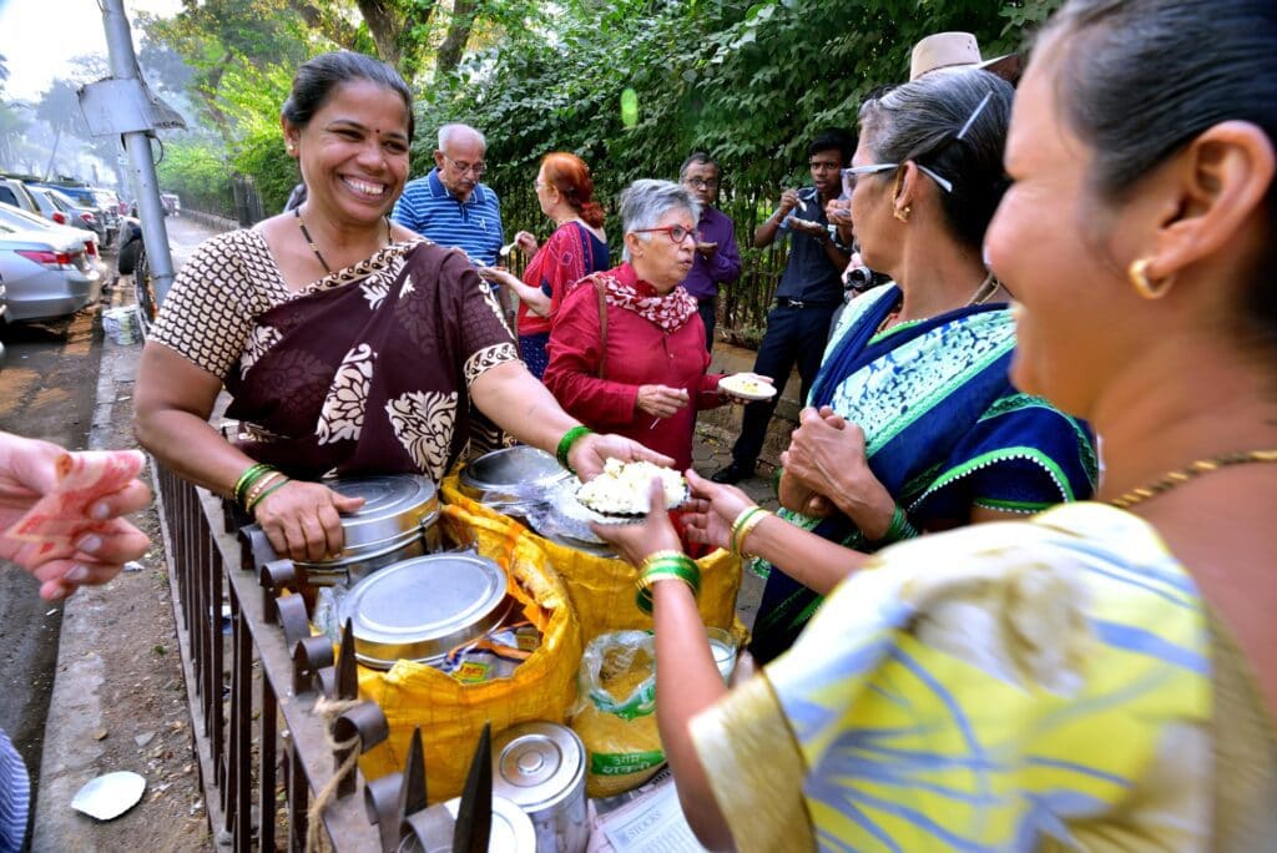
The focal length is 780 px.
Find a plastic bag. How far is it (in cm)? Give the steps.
Position in the image: (481, 697)
Edges: (377, 777), (548, 568)
Size in the image = √((548 − 377)² + (777 − 568)²) = 270 px
Actual size ≈ 40.4 cm
Distance from the camera = focal length × actual size / size in the image = 780 × 40.4 / 270 = 116.7 cm
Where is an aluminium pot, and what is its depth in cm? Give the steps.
Position in the image: (424, 607)
Edges: (353, 630), (504, 583)
Size in the image = √((504 − 353)² + (630 − 583)²) = 158 px
Actual size ≈ 25.6 cm
Distance from the camera = focal length × actual size / size in the image = 780 × 25.6 / 158 = 126.4 cm
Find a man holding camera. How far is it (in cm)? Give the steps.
Position in the image: (798, 292)
Edges: (752, 474), (839, 129)
Size in the image = √((839 − 752)² + (474 − 129)²) = 356 px
Actual size ≈ 181.5 cm
Distance from the camera = focal length × actual size / size in the image = 780 × 181.5 / 356 = 397.7 cm
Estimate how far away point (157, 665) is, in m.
2.593
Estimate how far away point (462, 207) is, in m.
4.272
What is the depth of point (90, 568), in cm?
114.9
